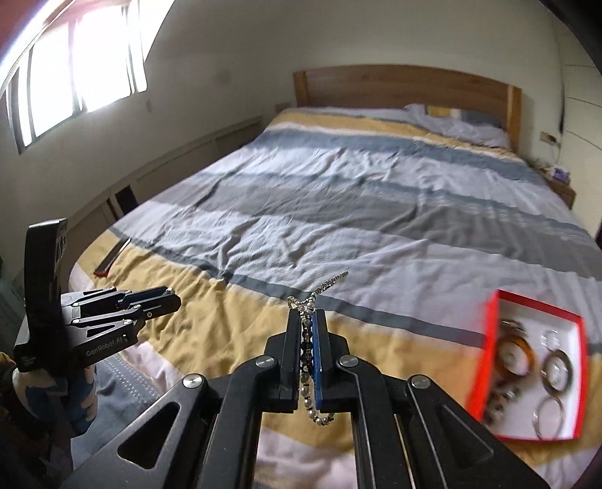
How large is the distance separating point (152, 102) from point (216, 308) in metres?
1.525

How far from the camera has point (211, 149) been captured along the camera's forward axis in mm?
1598

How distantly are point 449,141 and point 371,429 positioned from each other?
55.91 inches

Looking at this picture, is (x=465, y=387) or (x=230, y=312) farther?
(x=230, y=312)

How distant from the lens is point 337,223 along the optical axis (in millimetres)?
474

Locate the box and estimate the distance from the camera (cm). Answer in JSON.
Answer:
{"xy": [482, 361], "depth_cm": 20.6}

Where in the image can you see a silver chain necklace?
(306, 339)

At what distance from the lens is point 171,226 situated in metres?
0.555

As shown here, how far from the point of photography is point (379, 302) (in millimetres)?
313

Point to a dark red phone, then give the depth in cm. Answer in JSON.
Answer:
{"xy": [112, 257], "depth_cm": 50.9}

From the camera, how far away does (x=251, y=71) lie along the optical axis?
1.600m

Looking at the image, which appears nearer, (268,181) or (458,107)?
(268,181)

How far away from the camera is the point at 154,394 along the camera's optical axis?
213 mm

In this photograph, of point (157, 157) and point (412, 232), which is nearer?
point (412, 232)

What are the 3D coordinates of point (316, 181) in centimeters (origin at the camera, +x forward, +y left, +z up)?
(65.4, -3.0, 21.8)

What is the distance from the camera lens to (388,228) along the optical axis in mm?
441

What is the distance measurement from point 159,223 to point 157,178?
0.959m

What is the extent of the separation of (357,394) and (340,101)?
1.949 metres

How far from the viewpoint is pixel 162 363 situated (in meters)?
0.265

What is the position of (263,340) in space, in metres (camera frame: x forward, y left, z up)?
(0.285, 0.055, -0.110)
